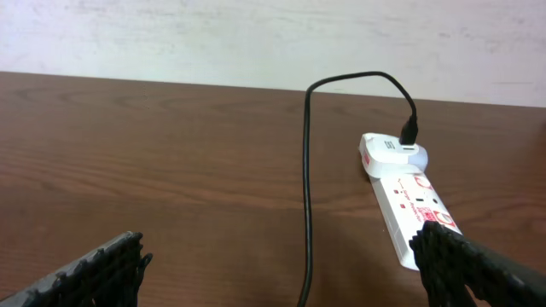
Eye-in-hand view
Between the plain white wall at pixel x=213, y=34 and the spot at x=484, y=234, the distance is 539 mm.
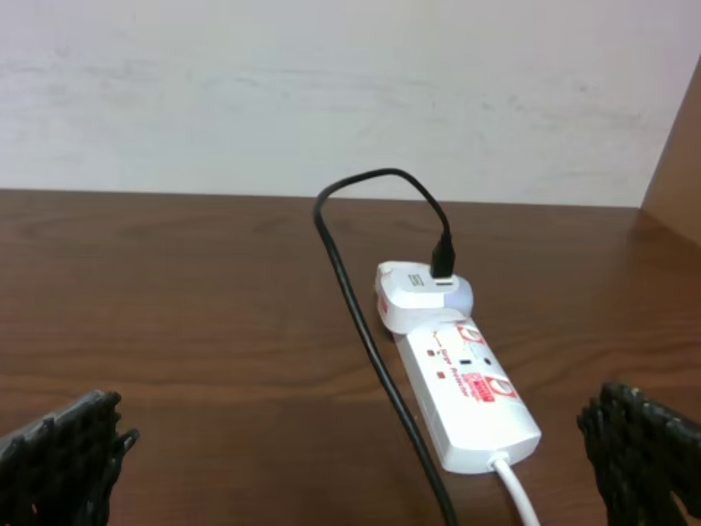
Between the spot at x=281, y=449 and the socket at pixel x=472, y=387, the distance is 128 mm.
